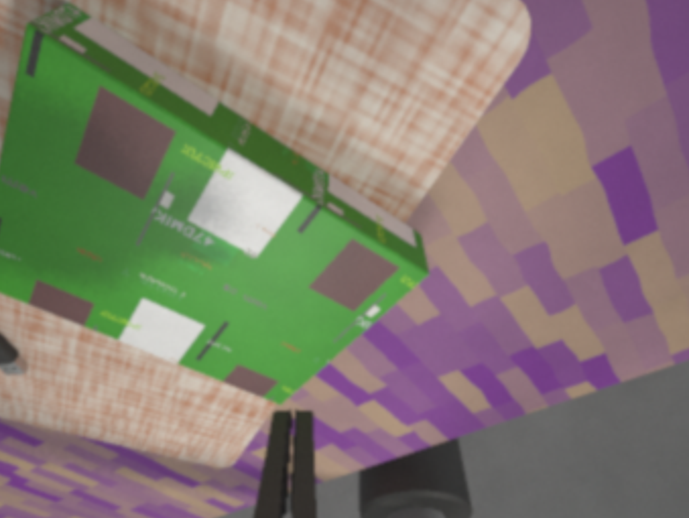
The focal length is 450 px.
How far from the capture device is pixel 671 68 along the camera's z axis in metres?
0.160

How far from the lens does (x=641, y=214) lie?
0.637 feet

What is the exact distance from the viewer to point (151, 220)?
161mm

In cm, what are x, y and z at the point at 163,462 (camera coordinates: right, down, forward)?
(-13.9, 15.7, 32.8)

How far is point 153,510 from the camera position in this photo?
0.386 meters

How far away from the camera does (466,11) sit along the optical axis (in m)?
0.149

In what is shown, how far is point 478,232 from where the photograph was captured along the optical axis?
19.9 centimetres

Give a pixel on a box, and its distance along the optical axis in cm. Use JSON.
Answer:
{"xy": [179, 218], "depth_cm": 16.1}

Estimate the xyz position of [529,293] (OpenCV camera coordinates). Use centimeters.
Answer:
(8.9, 1.8, 22.1)

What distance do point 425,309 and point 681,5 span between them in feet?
0.467

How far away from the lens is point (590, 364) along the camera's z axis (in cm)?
25.4

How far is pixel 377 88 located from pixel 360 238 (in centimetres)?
5.1

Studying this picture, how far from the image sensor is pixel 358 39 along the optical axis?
0.153m
